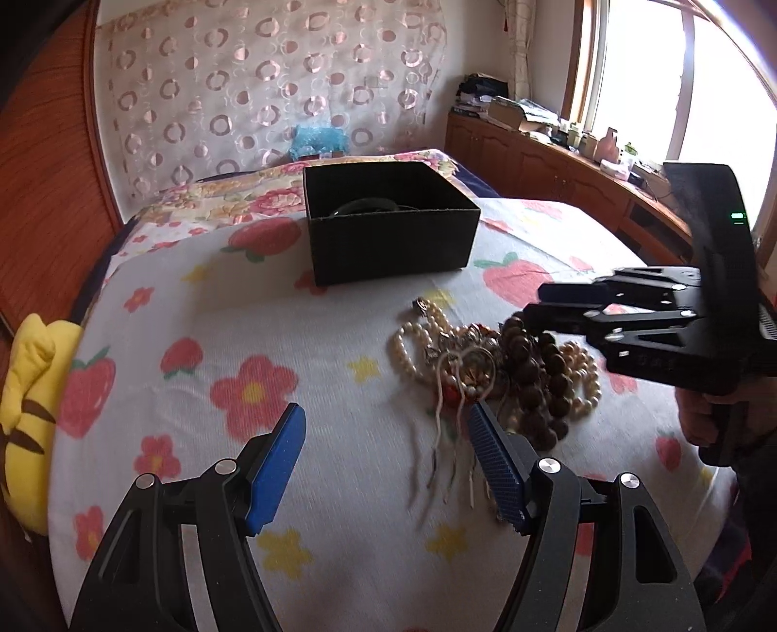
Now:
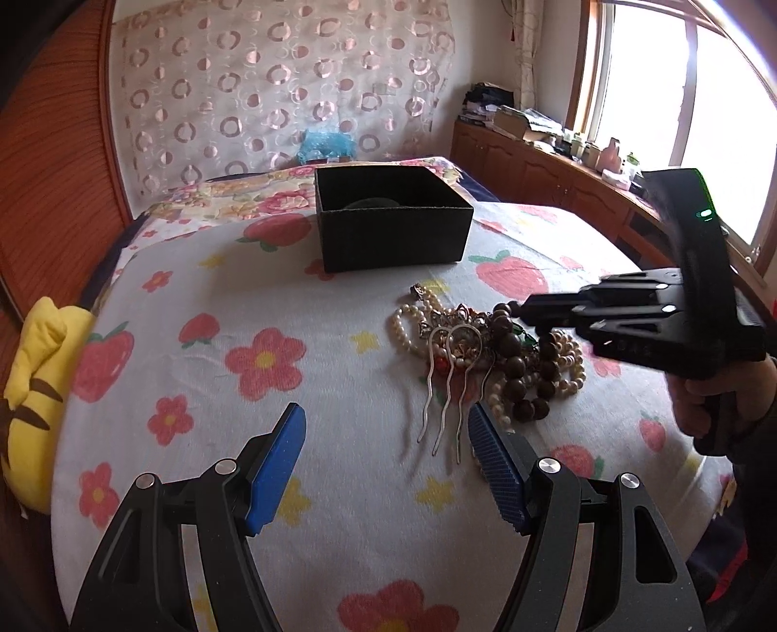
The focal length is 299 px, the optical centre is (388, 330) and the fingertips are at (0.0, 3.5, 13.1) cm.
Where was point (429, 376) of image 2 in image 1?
[437, 410]
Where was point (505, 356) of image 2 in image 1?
[520, 382]
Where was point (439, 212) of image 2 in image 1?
[443, 215]
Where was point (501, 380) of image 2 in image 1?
[516, 410]
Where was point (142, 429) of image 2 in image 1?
[128, 470]
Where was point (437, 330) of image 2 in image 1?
[446, 355]
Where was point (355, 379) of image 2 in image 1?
[355, 415]
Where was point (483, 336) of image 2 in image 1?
[496, 359]
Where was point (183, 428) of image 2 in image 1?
[170, 472]
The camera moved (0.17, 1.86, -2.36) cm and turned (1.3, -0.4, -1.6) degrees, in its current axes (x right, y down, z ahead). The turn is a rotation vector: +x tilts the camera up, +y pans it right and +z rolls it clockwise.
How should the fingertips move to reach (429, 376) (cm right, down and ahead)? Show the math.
Same point in image 1: (437, 410)
Lens distortion: small
Without the rotation = (437, 410) rotated by (-1.3, 0.4, 1.6) degrees = (437, 419)
Parallax in y = 419 − 376 = 43 px
Pixels from centre = 419 − 330 = 89 px
Depth = (focal length × move down − pixels from centre × move ahead) ÷ parallax = (299 × 1.86 − 89 × (-2.36)) ÷ 43 = (556.14 − (-210.04)) ÷ 43 = 766.18 ÷ 43 = 17.8 cm
Right of the camera = (x − centre x) × depth ÷ focal length = (429 − 388) × 17.8 ÷ 299 = 2.4 cm
Down from the camera = (y − centre y) × depth ÷ focal length = (376 − 330) × 17.8 ÷ 299 = 2.7 cm
Offset = (right, down, depth) − fingertips = (2.4, 2.7, 17.8) − (0.0, 3.5, 13.1) = (2.4, -0.8, 4.7) cm
Between the fingers? no
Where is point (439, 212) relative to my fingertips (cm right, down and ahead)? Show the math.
Same point in image 1: (443, 215)
Lens distortion: too large to triangulate
Depth ≈ 22.6 cm
Right of the camera ≈ 4.1 cm
Down from the camera ≈ -9.5 cm
Offset = (right, down, depth) − fingertips = (4.1, -9.5, 22.6) − (0.0, 3.5, 13.1) = (4.1, -13.0, 9.5) cm
Between the fingers? no
